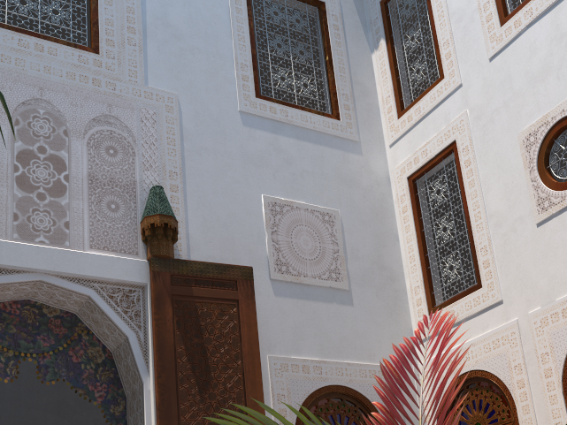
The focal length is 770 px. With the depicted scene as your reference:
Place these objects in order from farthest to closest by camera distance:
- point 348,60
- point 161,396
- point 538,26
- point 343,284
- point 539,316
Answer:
point 348,60 → point 343,284 → point 538,26 → point 539,316 → point 161,396

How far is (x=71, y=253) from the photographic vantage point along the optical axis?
12.8 feet

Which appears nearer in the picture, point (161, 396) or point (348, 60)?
point (161, 396)

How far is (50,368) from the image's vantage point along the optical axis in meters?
3.88

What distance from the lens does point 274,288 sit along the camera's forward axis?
14.7ft

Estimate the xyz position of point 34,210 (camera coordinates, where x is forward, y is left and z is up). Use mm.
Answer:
(3940, 1236, 3)

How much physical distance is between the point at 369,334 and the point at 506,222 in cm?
104

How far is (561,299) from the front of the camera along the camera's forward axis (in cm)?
390

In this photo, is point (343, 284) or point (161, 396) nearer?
point (161, 396)

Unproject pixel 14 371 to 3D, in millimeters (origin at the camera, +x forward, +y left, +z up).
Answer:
(3785, 1337, -783)

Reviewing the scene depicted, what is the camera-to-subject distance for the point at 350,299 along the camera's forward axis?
15.5 feet

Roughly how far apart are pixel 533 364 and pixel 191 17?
9.66 ft

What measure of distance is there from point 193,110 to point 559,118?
2056mm

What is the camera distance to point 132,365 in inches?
153

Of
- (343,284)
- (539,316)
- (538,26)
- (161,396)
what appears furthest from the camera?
(343,284)

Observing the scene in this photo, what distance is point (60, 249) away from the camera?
12.8 feet

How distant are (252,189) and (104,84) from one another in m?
1.00

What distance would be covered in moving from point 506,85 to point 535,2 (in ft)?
1.45

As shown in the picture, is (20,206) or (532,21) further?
(532,21)

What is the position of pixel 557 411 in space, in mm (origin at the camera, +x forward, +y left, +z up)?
(3765, -1379, -986)

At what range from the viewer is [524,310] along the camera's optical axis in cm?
410

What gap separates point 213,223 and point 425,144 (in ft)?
5.03

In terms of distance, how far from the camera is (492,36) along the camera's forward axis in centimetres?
476
